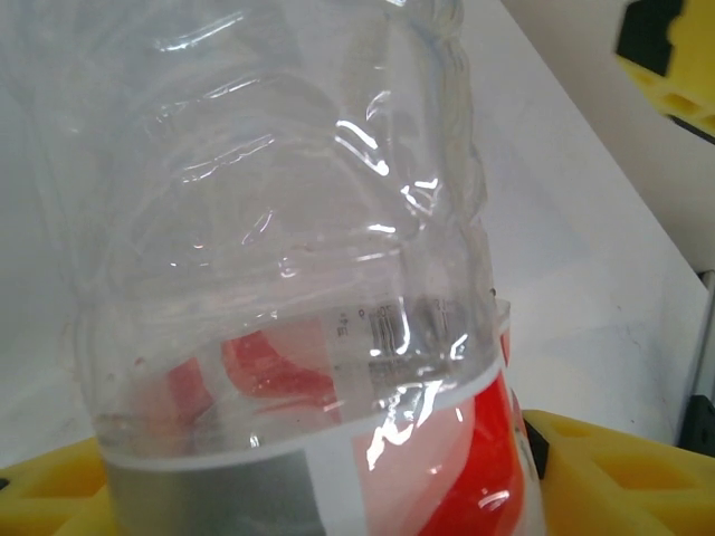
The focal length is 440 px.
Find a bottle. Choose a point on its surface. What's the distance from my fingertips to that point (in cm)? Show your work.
Where the fingertips would meet: at (365, 430), depth ≈ 9.4 cm
Bottle: at (259, 179), depth ≈ 26.3 cm
Forward = object depth − fingertip depth = 26.3 − 9.4 = 16.9 cm
Right of the fingertips ≈ -6.0 cm
Down from the fingertips ≈ -8.8 cm
Distance = √(forward² + right² + down²) = √(16.9² + (-6.0)² + (-8.8)²) = 20.0 cm
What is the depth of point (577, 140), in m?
0.482
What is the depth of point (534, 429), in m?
0.080
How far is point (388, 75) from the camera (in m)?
0.343
